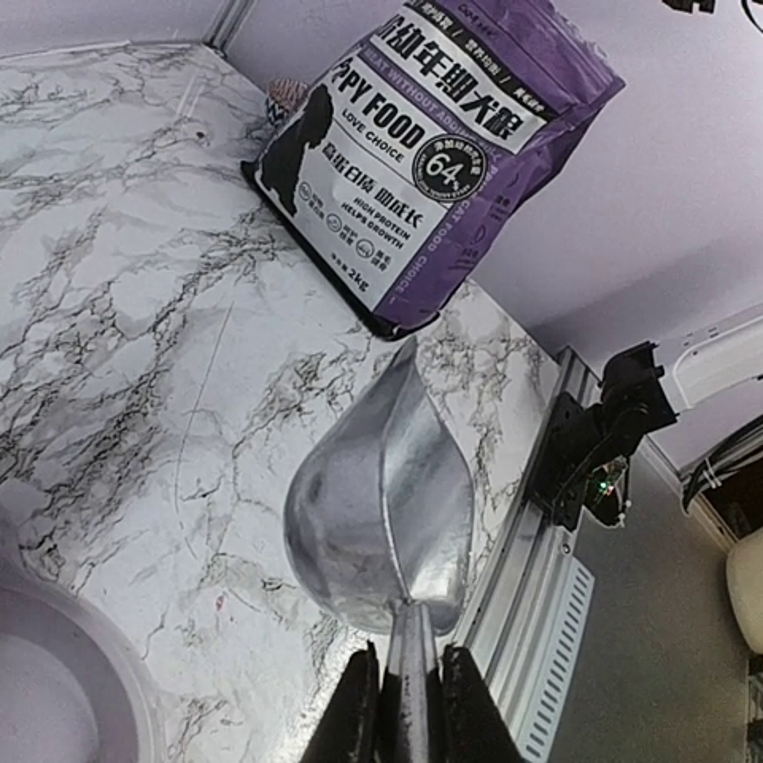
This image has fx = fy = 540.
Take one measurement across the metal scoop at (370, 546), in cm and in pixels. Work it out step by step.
Physical size ~ 4.3 cm
Endpoints: (287, 537), (467, 557)
Apparent size = sqrt((467 - 287)**2 + (557 - 537)**2) = 181 px
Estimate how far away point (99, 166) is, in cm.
39.9
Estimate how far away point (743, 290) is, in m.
0.604
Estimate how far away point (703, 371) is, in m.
0.445
